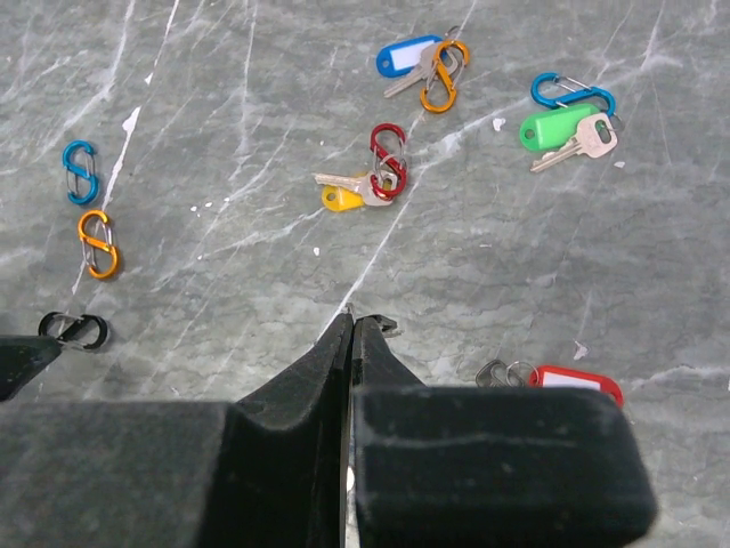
What depth does the camera see the orange clip at pixel <443, 78> at? Reply in plain English.
Around 29.1 cm.
Where along the depth axis is the blue-tagged key at pixel <407, 57>, counting from the camera? Reply in plain English.
30.2 cm.
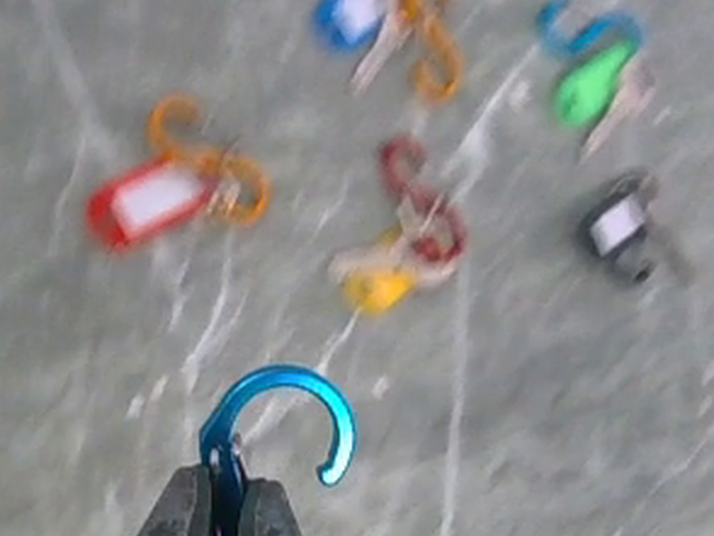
What depth does the camera see the keys at pixel <142, 204> at? Reply in plain English.
Around 32.4 cm.
Where along the depth axis is point <183, 248>, counting from the camera? Reply in plain English.
33.2 cm.
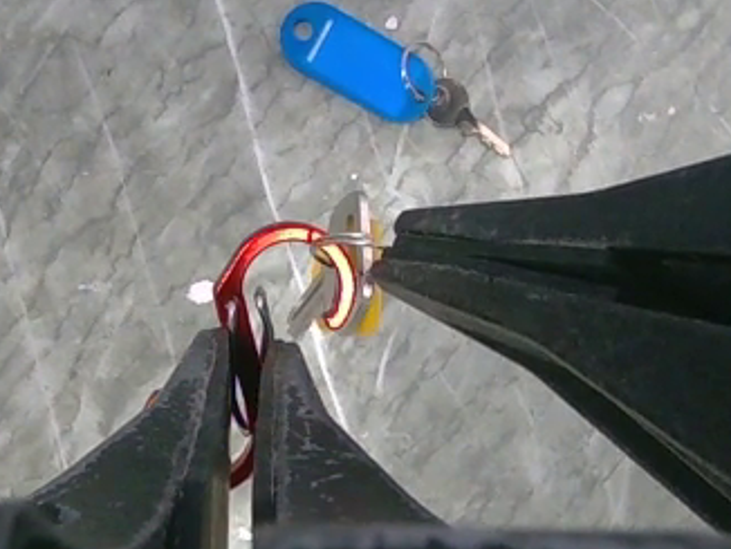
What depth does the camera see point <714, 23> at? Reply in plain English.
Around 29.3 cm.
Where along the depth axis is point <7, 460>, counting from the camera? Reply in plain English.
22.7 cm.
